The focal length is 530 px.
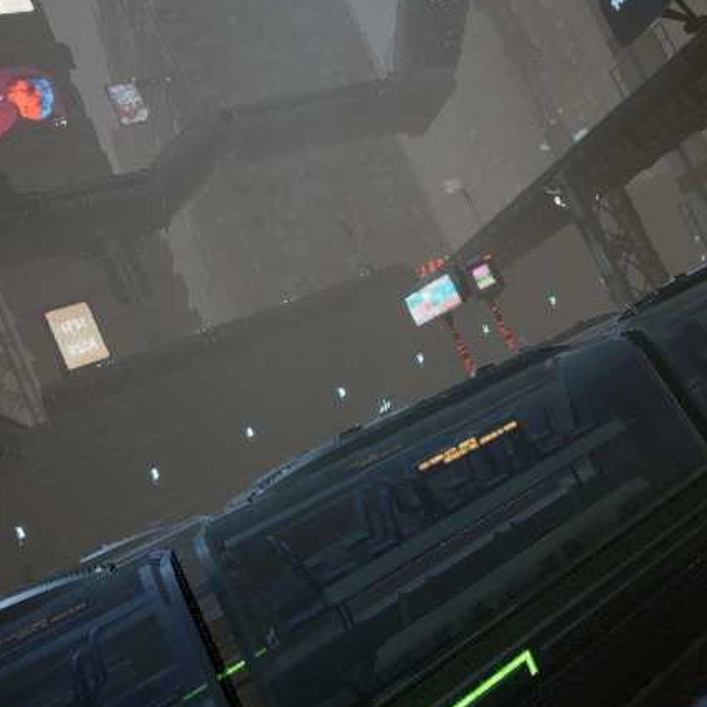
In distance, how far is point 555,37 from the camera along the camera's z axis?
222ft

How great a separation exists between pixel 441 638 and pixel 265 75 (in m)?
51.3

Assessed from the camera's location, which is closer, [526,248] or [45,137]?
[526,248]

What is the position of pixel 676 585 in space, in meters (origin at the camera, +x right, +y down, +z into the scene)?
(5.06, 3.65, 7.91)

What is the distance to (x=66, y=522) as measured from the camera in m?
27.0

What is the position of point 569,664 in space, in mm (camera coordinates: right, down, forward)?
(3021, 4369, 7062)

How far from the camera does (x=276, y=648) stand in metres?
15.2

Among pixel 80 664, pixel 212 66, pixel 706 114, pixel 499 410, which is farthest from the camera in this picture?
pixel 212 66

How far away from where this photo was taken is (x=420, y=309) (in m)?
22.7

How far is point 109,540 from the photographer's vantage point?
2732cm

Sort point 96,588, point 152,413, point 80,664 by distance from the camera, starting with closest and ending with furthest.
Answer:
point 80,664 → point 96,588 → point 152,413

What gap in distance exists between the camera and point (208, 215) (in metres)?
48.7

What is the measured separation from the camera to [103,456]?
92.4ft

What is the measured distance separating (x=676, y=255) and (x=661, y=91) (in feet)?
99.5

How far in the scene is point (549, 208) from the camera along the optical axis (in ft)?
86.2

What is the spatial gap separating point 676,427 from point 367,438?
548 cm

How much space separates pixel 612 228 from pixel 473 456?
1339 inches

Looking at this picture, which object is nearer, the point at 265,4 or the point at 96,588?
the point at 96,588

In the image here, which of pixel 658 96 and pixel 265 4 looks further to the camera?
pixel 265 4

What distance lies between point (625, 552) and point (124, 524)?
26.1 metres

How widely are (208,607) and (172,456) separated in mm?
8154

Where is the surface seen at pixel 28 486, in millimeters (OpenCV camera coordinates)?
(-16262, 6760, 26808)

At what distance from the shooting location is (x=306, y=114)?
38.3 metres
